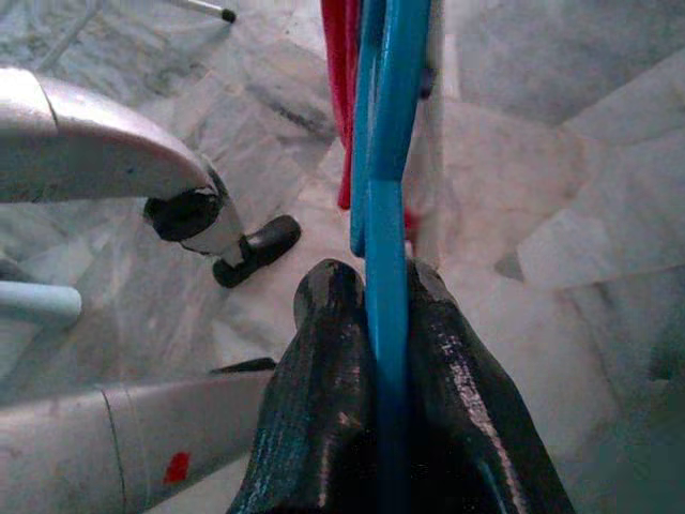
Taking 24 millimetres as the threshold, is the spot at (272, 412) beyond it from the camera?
Yes.
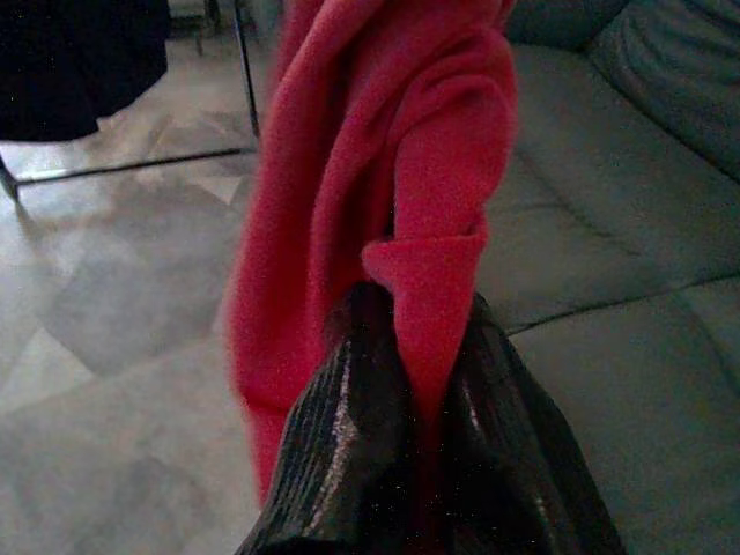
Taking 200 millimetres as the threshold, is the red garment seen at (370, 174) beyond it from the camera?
No.
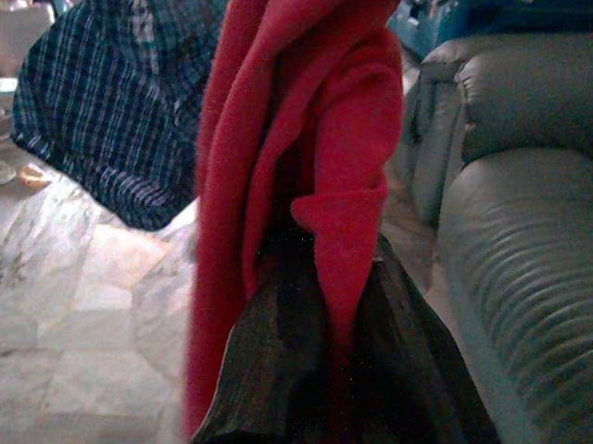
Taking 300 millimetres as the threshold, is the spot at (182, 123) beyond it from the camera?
Yes.
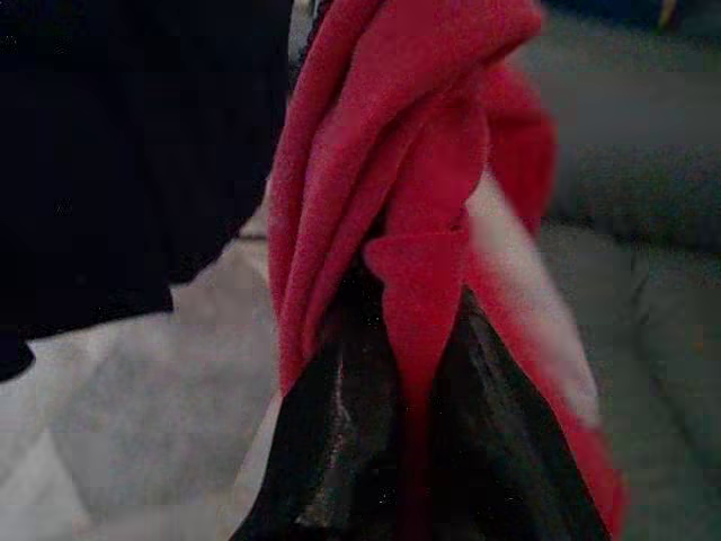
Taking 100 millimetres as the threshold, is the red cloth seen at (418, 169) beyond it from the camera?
No.
